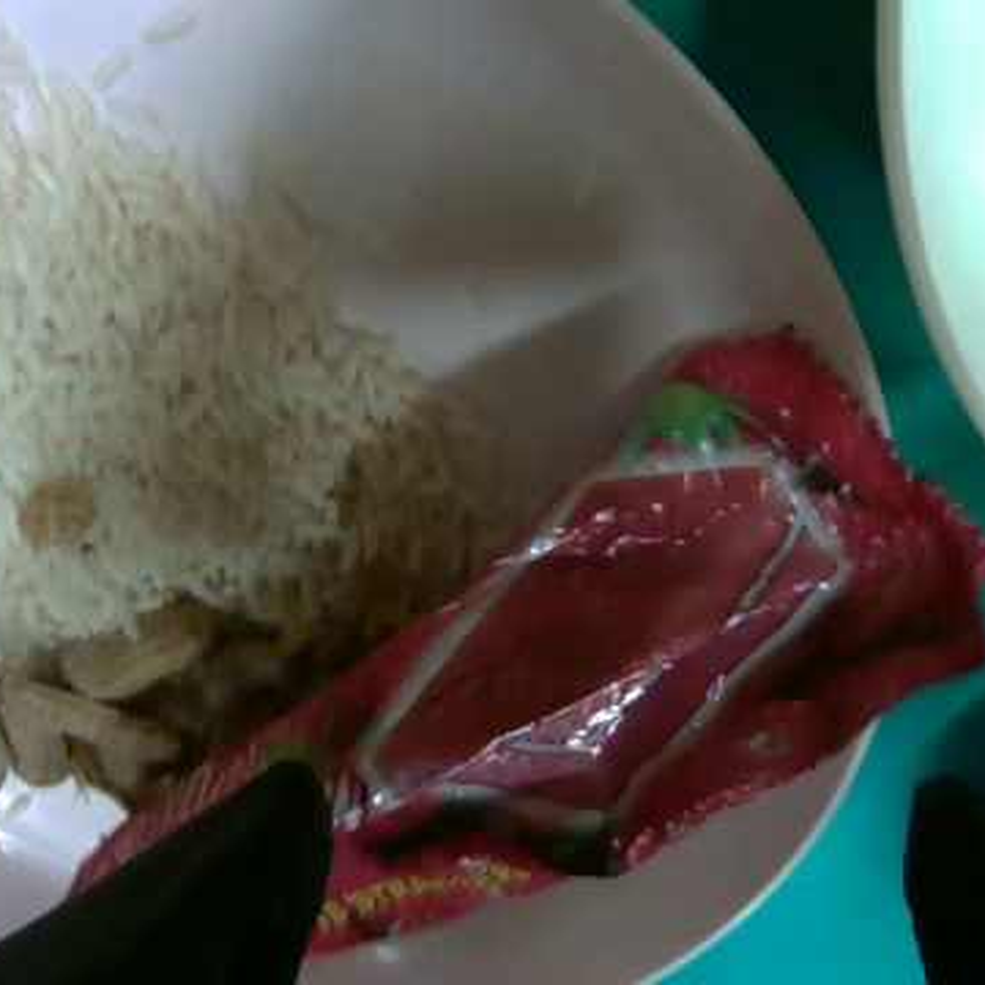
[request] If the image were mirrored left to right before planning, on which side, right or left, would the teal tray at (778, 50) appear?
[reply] Left
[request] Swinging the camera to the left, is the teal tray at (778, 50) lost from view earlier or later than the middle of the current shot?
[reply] Earlier
